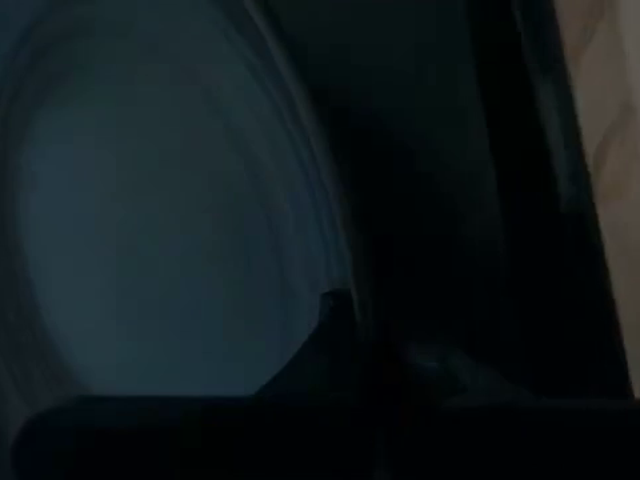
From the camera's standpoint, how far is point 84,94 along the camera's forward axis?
175mm

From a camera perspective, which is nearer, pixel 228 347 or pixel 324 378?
pixel 324 378

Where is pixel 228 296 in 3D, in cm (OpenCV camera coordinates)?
(-3.3, 2.0, 15.6)

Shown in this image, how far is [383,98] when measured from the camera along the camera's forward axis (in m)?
0.132

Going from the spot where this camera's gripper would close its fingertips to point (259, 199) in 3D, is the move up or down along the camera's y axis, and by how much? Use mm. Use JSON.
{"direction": "up", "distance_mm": 34}

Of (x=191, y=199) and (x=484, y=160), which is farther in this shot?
(x=191, y=199)

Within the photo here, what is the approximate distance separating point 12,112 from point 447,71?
18.7cm

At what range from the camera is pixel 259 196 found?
0.488ft

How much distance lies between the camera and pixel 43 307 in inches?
8.13

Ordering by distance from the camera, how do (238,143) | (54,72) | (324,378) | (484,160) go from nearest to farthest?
(324,378)
(484,160)
(238,143)
(54,72)

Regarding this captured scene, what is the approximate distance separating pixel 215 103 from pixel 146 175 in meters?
0.042

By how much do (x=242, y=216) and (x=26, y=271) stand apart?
129 millimetres

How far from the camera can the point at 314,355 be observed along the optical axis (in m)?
0.071

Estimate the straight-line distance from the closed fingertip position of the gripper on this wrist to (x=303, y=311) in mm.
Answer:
38

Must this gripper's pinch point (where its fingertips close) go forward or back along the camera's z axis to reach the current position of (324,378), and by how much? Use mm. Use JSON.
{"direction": "back", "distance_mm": 45}

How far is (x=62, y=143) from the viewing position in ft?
0.612

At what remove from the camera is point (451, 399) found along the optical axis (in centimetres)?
5.8

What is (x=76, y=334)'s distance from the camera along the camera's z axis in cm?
19.7

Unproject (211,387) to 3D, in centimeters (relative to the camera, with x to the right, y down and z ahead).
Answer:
(-4.0, 5.4, 16.0)

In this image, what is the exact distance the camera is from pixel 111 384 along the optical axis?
0.187 meters

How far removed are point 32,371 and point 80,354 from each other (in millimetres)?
37

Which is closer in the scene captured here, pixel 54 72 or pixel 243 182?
pixel 243 182

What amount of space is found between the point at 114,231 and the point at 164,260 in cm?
2.9

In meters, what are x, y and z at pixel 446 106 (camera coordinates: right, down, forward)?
(0.038, -0.040, 0.128)

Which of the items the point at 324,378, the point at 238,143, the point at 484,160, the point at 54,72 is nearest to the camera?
the point at 324,378

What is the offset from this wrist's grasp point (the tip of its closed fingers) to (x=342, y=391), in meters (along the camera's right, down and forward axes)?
(-0.010, 0.001, -0.049)

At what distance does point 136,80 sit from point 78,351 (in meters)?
0.123
